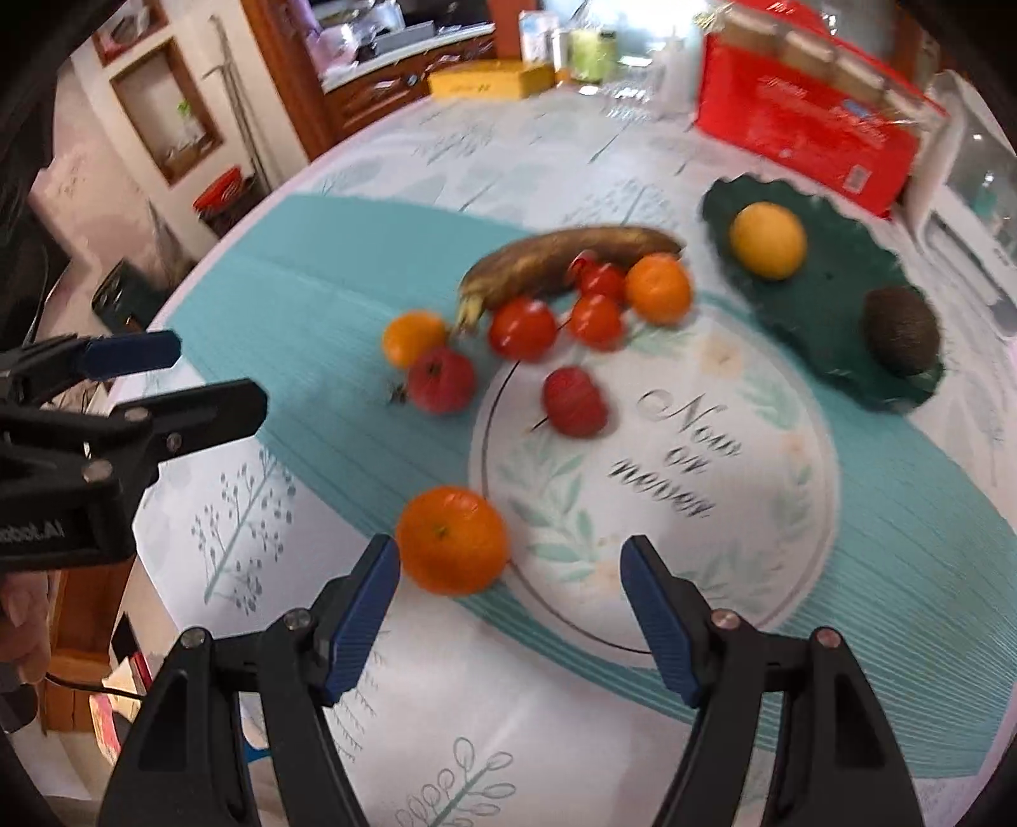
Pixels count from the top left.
Tell me if the red apple near (441,380) would slide into a 0.5 inches opening without touching the sides. (Y/N)
=> N
The white round plate near (730,541) is how far from the camera (inches)?
=> 6 inches
Tell me if the small red fruit near (573,402) would slide into a 0.55 inches opening without touching the sides. (Y/N)
=> N
Which is at a greater distance from the camera, the brown banana near (560,257) or the small red fruit near (573,402)?
=> the brown banana
How far is it from the yellow fruit near (768,240) over to the brown banana near (560,257) (inches)?
=> 5 inches
